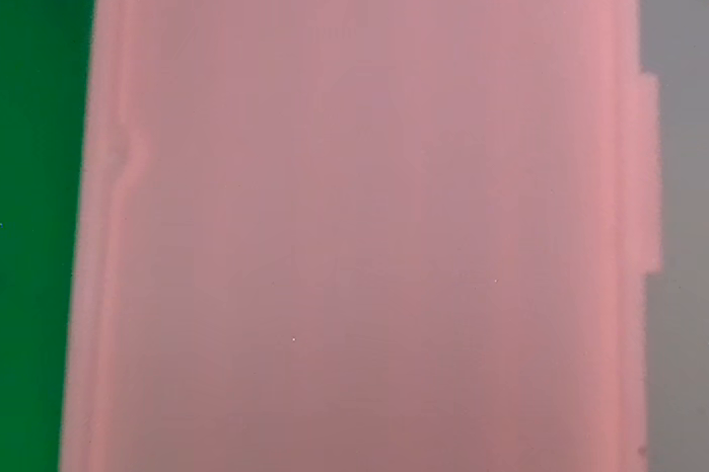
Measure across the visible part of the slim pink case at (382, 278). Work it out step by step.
Physical size: about 8.3 cm
Edges: (76, 276), (641, 280)
Apparent size = sqrt((641 - 76)^2 + (280 - 276)^2) = 565 px
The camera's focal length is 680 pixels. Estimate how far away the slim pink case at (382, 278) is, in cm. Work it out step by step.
Depth = focal length * physical size / apparent size = 680 * 8.3 / 565 = 10.0 cm
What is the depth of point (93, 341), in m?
0.10
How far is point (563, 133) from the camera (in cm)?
10.1
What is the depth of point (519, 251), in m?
0.10
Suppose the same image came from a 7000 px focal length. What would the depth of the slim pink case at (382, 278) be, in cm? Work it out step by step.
Depth = focal length * physical size / apparent size = 7000 * 8.3 / 565 = 102.8 cm
